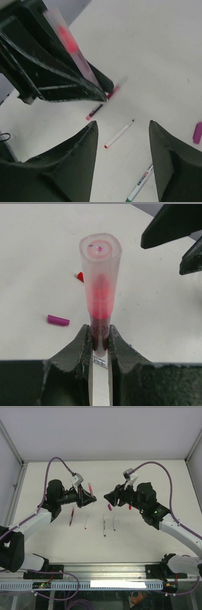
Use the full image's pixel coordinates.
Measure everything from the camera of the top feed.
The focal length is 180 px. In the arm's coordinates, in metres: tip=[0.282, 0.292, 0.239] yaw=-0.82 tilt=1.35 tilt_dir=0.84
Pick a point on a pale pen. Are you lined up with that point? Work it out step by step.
Pale pen: at (119, 133)
Going straight down, the gripper lands at: (170, 161)
Error right in the image ≈ -0.104 m
Error up in the image ≈ 0.066 m
Image right, in the arm's axes = (cos(yaw), sin(yaw)) = (cos(-0.82), sin(-0.82)) = (0.682, -0.731)
Image up, in the arm's axes = (-sin(yaw), cos(yaw)) = (0.731, 0.682)
Move = error right * image right + error up * image up = -0.104 * (0.682, -0.731) + 0.066 * (0.731, 0.682) = (-0.023, 0.121) m
New position = tip + move = (0.282, 0.292) + (-0.023, 0.121) = (0.259, 0.413) m
Length of the move = sqrt((-0.023)^2 + 0.121^2) = 0.123 m
Lined up (within 0.02 m)? 0.123 >= 0.02, so no
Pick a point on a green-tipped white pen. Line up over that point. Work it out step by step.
Green-tipped white pen: at (141, 183)
Going straight down, the gripper lands at: (170, 161)
Error right in the image ≈ -0.058 m
Error up in the image ≈ -0.036 m
Image right, in the arm's axes = (cos(yaw), sin(yaw)) = (cos(-0.82), sin(-0.82)) = (0.682, -0.731)
Image up, in the arm's axes = (-sin(yaw), cos(yaw)) = (0.731, 0.682)
Move = error right * image right + error up * image up = -0.058 * (0.682, -0.731) + (-0.036) * (0.731, 0.682) = (-0.066, 0.018) m
New position = tip + move = (0.282, 0.292) + (-0.066, 0.018) = (0.216, 0.310) m
Length of the move = sqrt((-0.066)^2 + 0.018^2) = 0.068 m
Lined up already (within 0.02 m)? 0.068 >= 0.02, so no
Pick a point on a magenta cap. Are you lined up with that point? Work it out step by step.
Magenta cap: at (198, 132)
Going straight down, the gripper lands at: (170, 161)
Error right in the image ≈ 0.058 m
Error up in the image ≈ 0.047 m
Image right, in the arm's axes = (cos(yaw), sin(yaw)) = (cos(-0.82), sin(-0.82)) = (0.682, -0.731)
Image up, in the arm's axes = (-sin(yaw), cos(yaw)) = (0.731, 0.682)
Move = error right * image right + error up * image up = 0.058 * (0.682, -0.731) + 0.047 * (0.731, 0.682) = (0.074, -0.010) m
New position = tip + move = (0.282, 0.292) + (0.074, -0.010) = (0.356, 0.282) m
Length of the move = sqrt(0.074^2 + (-0.010)^2) = 0.075 m
Lined up (within 0.02 m)? 0.075 >= 0.02, so no
